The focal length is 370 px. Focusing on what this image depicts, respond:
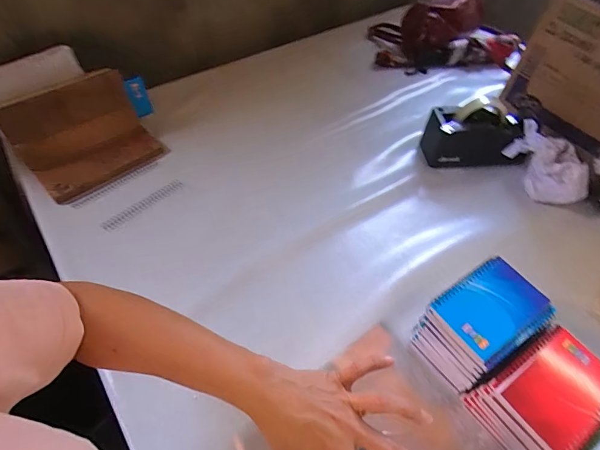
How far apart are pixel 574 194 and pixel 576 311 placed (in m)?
0.21

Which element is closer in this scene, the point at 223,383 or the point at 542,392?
the point at 223,383

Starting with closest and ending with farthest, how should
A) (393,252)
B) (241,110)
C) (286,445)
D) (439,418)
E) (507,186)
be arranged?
(286,445) < (439,418) < (393,252) < (507,186) < (241,110)

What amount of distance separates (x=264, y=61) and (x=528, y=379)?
2.679 feet

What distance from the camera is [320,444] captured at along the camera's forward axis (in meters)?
0.30

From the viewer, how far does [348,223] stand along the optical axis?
1.949 feet

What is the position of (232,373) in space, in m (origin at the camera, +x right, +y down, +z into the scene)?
(-0.056, 0.124, 0.308)

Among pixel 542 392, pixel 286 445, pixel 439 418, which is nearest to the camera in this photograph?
pixel 286 445

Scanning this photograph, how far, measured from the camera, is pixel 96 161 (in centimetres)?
66.7

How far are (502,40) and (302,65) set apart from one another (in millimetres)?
518

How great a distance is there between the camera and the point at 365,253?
58.5 centimetres

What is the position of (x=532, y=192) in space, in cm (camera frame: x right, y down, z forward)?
(41.5, -5.8, 64.8)

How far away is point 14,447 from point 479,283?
1.496ft

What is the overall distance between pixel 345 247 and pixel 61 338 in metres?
0.39

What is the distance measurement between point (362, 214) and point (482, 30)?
2.216 ft

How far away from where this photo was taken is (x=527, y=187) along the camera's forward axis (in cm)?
65.8

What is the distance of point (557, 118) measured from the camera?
2.418ft

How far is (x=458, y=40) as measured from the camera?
888 millimetres

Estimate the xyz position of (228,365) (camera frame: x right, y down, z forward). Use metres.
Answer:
(-0.061, 0.120, 0.311)

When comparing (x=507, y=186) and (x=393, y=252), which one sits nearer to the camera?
(x=393, y=252)

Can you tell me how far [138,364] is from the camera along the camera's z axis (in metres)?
0.32

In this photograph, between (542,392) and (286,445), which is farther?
(542,392)

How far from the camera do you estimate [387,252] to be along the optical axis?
583 mm
